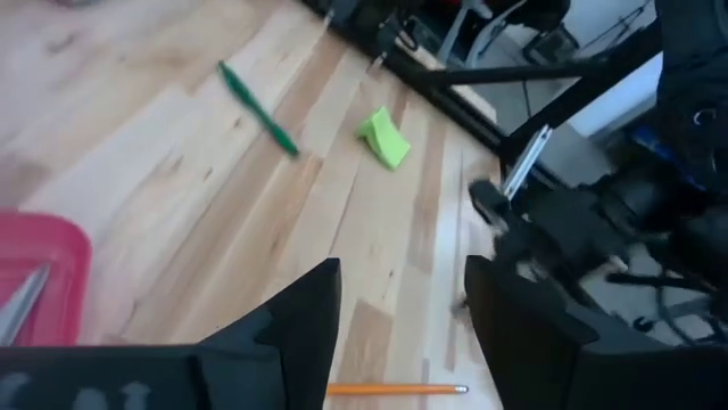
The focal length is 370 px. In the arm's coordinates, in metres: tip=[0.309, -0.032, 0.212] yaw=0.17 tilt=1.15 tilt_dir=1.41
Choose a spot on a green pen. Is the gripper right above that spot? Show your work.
Green pen: at (256, 108)
Where the gripper would land: (195, 407)
Offset right in the image ≈ -0.024 m, after correcting for the viewing angle (in raw pixels, the point is right of the landing spot)
Offset up in the image ≈ 0.302 m
Image right, in the arm's axes = (cos(yaw), sin(yaw)) = (cos(0.17), sin(0.17)) = (0.986, 0.169)
Image up, in the arm's axes = (-sin(yaw), cos(yaw)) = (-0.169, 0.986)
Move = offset right * image right + offset up * image up = -0.024 * (0.986, 0.169) + 0.302 * (-0.169, 0.986) = (-0.075, 0.294) m
Goal = tip + move = (0.309, -0.032) + (-0.075, 0.294) = (0.234, 0.262) m
Length of the move = sqrt((-0.075)^2 + 0.294^2) = 0.303 m
Lined up (within 0.02 m)? 0.303 >= 0.02, so no
